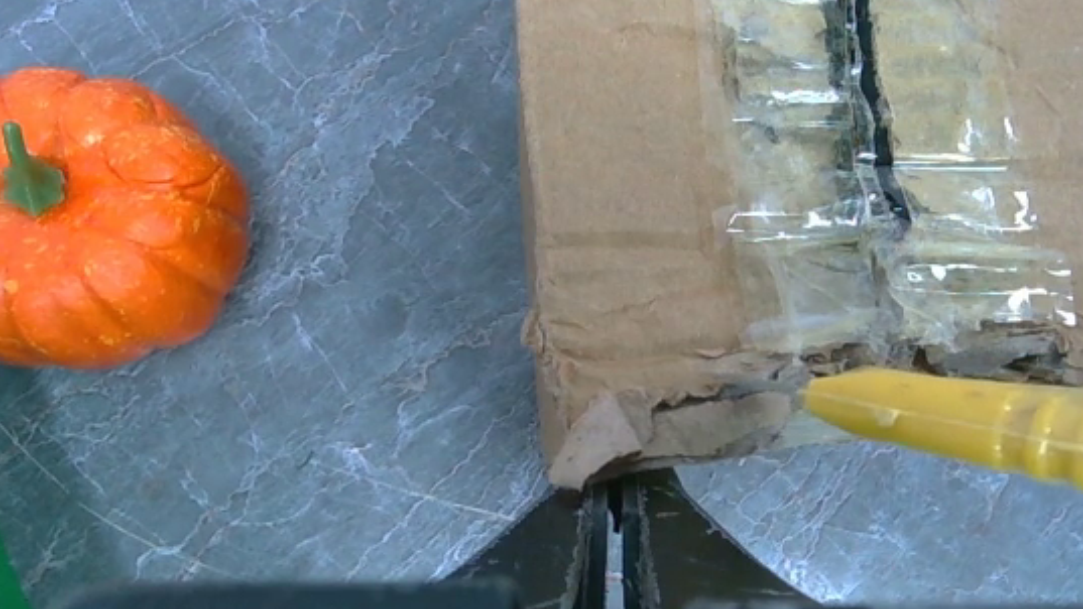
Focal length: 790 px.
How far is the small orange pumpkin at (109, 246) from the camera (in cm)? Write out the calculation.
Actual size ≈ 7.3 cm
Endpoints: (109, 79), (109, 366)
Apparent size = 366 - 79 = 287 px
Depth = focal length * actual size / apparent size = 790 * 7.3 / 287 = 20.1 cm
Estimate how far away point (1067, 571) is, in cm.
26.7
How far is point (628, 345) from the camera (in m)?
0.12
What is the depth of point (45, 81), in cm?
19.2
